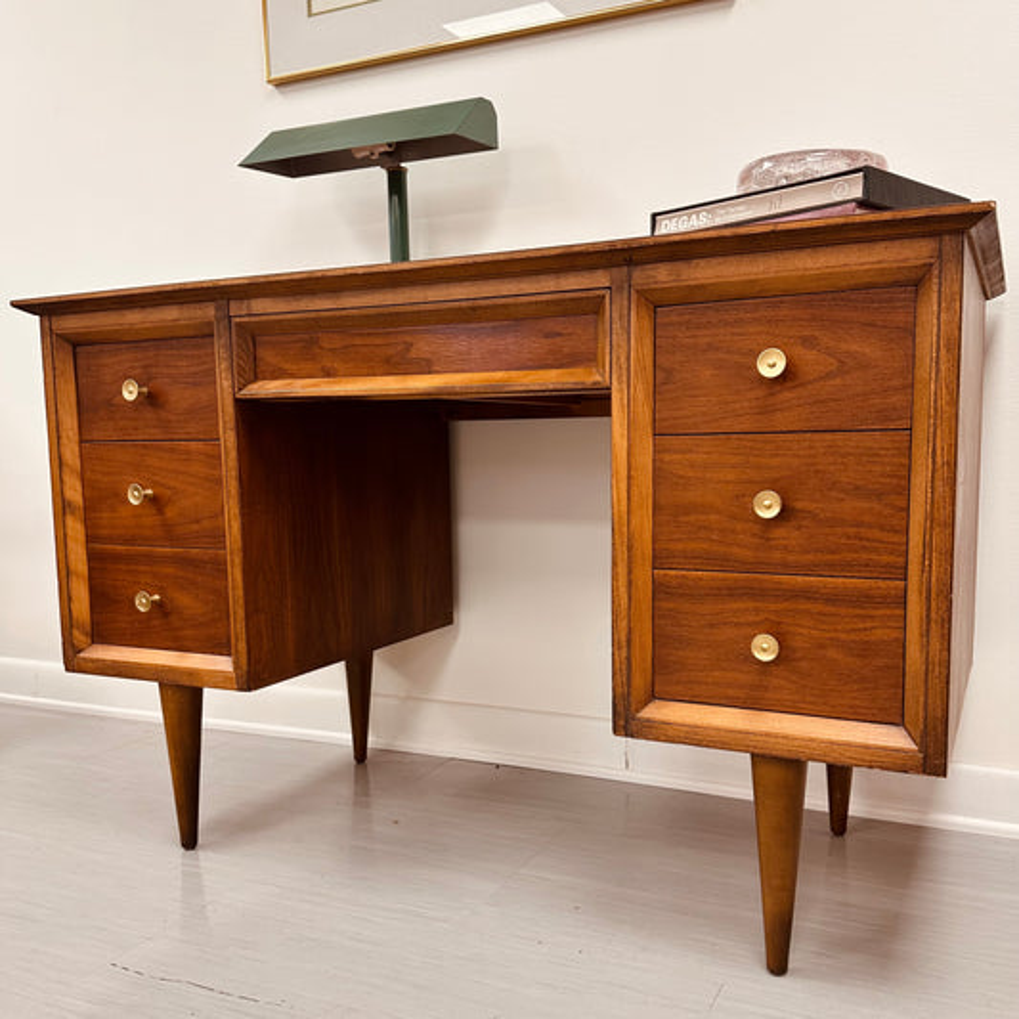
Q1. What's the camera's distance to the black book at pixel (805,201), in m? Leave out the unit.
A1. 1.53

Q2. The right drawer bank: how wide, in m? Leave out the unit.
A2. 0.35

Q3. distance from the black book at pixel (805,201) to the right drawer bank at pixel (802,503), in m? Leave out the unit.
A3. 0.32

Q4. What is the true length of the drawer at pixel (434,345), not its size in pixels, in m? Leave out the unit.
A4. 0.42

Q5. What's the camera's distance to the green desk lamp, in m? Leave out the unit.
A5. 2.06

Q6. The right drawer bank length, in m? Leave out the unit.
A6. 0.52

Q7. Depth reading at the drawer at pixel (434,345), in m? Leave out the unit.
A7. 1.67

